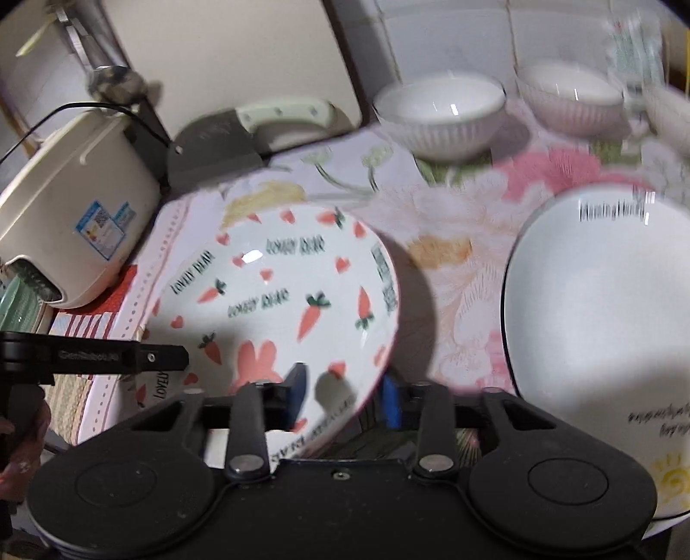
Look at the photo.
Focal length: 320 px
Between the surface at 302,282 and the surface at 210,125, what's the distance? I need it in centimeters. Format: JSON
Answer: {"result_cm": 26.6}
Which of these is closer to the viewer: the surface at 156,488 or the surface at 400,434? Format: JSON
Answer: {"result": "surface at 156,488"}
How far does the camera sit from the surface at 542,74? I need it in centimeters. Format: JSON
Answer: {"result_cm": 23.5}
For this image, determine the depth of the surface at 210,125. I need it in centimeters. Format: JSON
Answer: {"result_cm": 33.4}
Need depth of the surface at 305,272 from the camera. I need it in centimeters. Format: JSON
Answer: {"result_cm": 23.1}
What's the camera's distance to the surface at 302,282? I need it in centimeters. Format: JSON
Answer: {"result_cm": 22.8}
